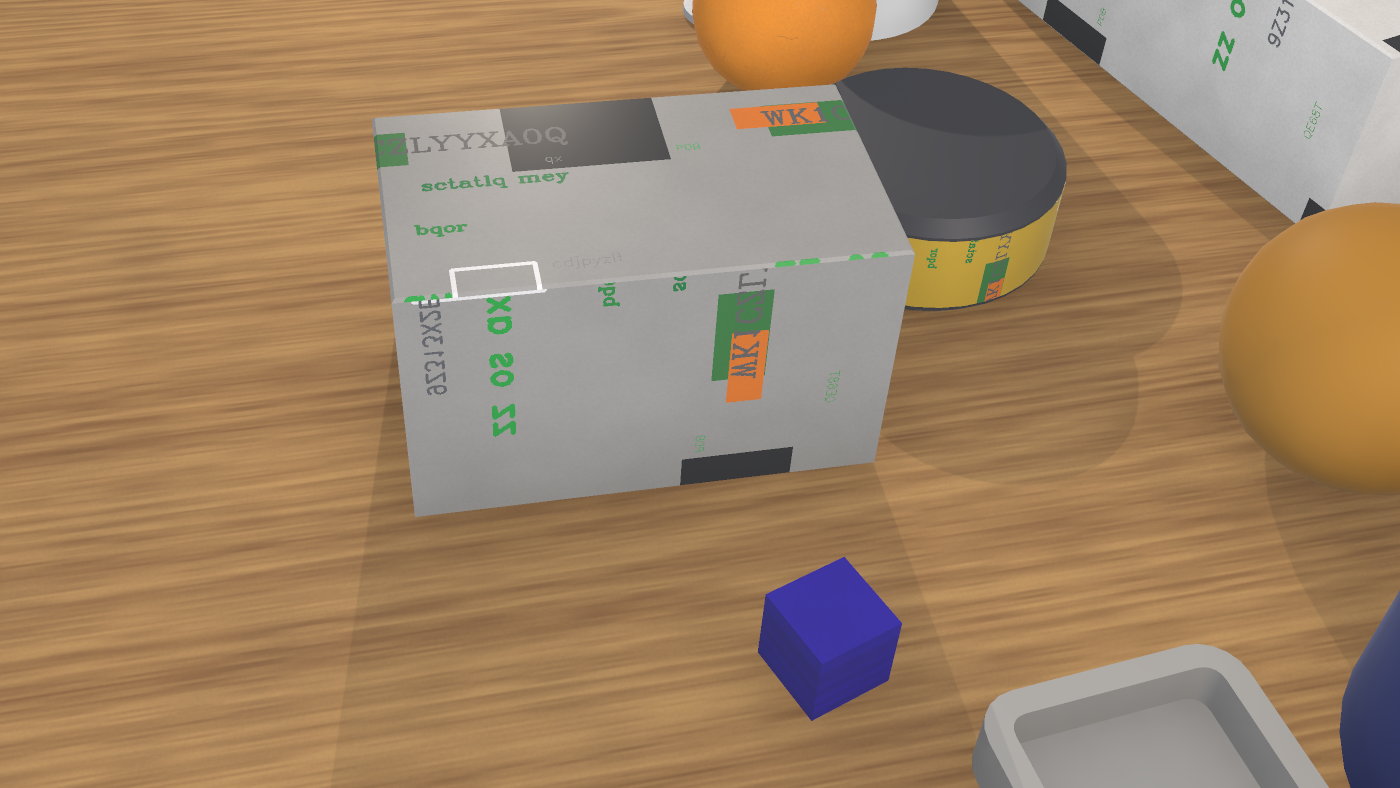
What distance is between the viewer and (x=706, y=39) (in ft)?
1.715

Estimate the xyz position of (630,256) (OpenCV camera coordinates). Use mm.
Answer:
(-16, -32, 365)

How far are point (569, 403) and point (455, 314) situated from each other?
4.2cm

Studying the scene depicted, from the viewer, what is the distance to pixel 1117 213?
51.0cm

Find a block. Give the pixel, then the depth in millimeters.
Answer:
(828, 637), 355 millimeters

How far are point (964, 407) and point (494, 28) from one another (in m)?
0.237

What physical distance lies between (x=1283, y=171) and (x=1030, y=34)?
0.389 feet

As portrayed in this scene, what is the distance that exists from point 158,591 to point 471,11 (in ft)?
0.897

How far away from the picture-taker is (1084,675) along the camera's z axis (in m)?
0.360

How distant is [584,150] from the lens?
393mm

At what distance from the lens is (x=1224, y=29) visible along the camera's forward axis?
51.1 cm

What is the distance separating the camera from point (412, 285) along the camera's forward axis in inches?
13.93

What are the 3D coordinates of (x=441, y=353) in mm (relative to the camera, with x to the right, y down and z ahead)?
(-60, -9, 364)

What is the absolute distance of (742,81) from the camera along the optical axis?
52.5 centimetres

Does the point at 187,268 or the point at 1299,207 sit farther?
the point at 1299,207

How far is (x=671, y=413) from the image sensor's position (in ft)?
1.293

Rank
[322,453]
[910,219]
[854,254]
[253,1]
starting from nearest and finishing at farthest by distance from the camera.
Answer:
[854,254] → [322,453] → [910,219] → [253,1]

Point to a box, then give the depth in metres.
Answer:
(637, 293), 0.363 metres

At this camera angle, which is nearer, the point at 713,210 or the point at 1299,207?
the point at 713,210
